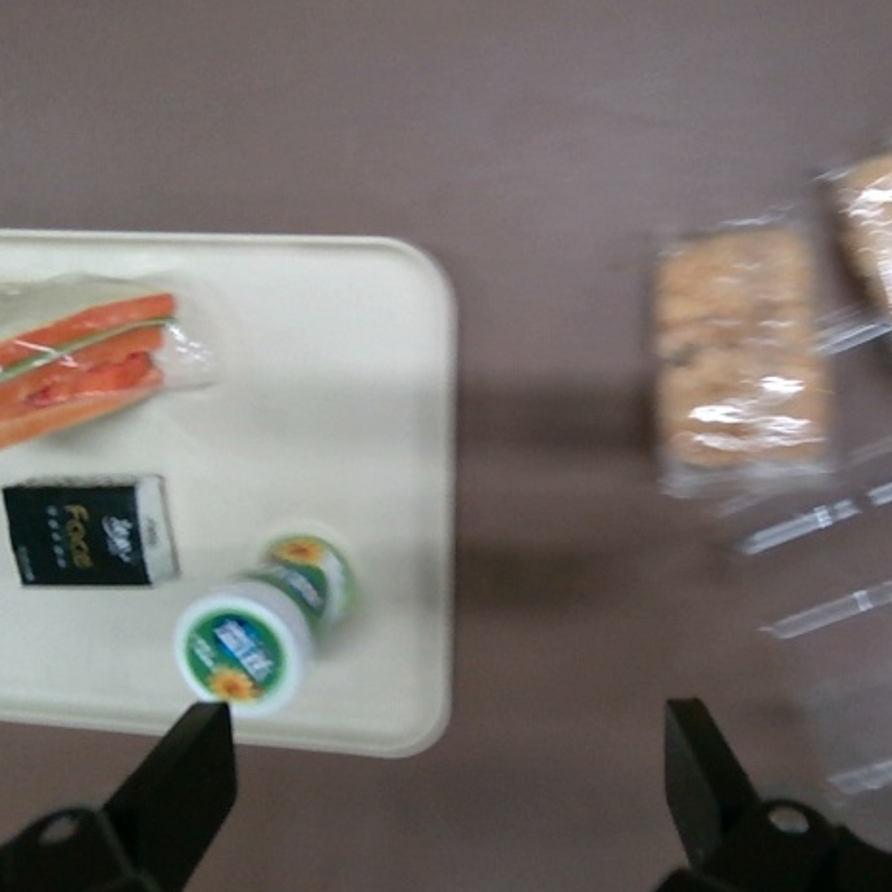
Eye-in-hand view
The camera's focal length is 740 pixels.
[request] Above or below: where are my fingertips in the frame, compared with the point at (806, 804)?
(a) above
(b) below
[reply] a
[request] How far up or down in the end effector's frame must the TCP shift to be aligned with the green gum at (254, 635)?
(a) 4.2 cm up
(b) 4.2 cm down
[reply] b
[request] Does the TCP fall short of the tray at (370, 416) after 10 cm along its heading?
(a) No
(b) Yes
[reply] b
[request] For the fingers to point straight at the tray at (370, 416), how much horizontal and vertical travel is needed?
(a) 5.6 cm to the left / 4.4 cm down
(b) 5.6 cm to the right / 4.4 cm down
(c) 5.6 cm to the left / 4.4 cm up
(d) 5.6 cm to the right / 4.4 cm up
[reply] c
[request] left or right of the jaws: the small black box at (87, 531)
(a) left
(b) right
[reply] a
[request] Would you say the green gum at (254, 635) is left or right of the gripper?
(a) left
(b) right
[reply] a
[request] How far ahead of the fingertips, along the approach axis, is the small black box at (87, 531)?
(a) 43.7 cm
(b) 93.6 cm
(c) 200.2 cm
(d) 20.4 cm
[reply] d
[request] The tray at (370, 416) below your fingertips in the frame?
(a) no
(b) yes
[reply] a
